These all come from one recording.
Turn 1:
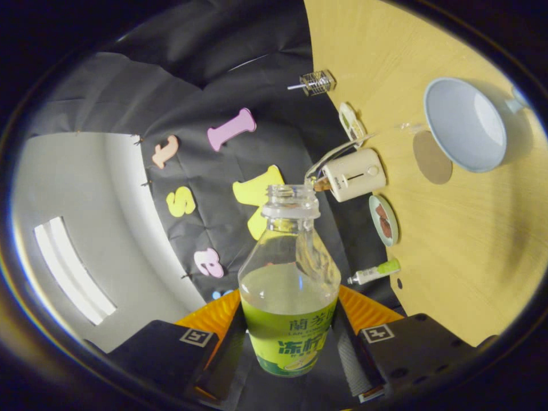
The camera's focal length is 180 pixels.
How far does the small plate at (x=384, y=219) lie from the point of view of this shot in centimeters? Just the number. 55.3
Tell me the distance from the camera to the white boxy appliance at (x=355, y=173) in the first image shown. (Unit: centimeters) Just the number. 46.7
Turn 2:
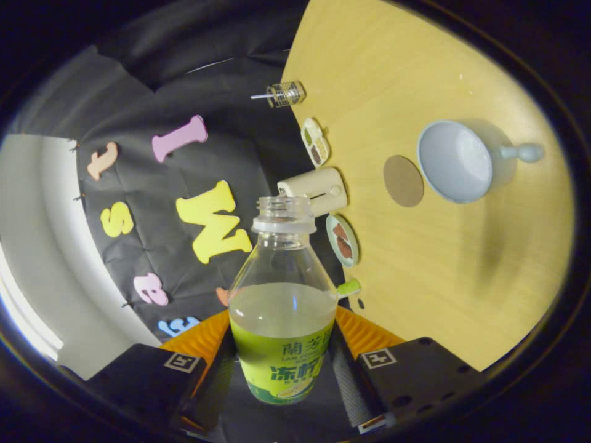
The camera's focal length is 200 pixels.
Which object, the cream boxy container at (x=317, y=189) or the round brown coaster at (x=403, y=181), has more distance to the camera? cream boxy container
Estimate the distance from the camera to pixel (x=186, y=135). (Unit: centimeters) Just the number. 72.1
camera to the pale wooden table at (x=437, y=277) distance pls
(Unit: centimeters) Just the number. 31.8
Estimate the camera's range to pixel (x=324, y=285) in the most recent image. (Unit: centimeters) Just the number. 9.8
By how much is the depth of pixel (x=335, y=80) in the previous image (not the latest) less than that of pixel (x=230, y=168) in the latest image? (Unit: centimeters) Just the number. 32.9
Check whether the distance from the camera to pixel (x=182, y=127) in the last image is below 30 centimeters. No
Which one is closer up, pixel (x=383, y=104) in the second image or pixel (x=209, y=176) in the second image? pixel (x=383, y=104) in the second image
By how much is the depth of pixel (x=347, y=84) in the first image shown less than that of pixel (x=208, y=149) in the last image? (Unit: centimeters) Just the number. 33.3
